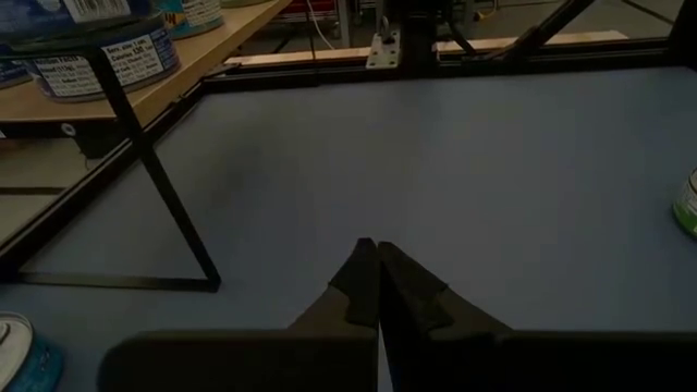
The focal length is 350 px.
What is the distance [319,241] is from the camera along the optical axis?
0.999 feet

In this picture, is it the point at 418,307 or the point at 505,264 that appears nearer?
the point at 418,307

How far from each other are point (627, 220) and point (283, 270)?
0.281 metres

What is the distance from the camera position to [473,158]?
1.228ft

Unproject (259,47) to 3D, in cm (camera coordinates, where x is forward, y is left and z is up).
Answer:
(354.1, 91.9, 153.0)

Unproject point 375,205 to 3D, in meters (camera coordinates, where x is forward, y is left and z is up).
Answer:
(0.333, -0.023, -0.006)

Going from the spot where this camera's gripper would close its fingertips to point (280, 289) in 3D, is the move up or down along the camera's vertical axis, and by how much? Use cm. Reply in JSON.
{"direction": "down", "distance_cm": 5.0}

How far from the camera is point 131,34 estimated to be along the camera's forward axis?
210 millimetres

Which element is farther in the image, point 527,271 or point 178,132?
point 178,132

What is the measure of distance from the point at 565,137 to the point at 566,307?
0.225 metres

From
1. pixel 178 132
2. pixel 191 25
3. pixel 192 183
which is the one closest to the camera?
pixel 191 25

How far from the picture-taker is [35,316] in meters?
0.278

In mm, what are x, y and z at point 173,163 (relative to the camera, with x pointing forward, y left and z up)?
(435, 219, 43)

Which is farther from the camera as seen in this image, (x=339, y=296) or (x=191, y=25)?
(x=191, y=25)

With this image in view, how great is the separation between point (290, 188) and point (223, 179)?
86mm

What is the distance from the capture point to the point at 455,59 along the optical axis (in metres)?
0.556

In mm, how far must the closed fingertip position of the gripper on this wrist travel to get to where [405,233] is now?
194

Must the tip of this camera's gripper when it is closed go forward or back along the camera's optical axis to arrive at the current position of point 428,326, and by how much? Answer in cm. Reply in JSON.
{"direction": "back", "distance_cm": 4.8}

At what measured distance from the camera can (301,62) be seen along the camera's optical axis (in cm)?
62.3

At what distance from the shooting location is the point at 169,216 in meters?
0.356

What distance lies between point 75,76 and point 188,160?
0.248 meters

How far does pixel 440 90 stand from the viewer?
513 mm

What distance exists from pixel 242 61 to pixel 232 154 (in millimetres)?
329

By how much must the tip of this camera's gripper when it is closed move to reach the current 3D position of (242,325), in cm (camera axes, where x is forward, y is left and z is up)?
(14.1, 8.7, -7.1)

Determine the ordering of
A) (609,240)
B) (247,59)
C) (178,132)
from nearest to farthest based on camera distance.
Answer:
1. (609,240)
2. (178,132)
3. (247,59)

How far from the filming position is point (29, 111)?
20.4cm

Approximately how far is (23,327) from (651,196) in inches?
19.23
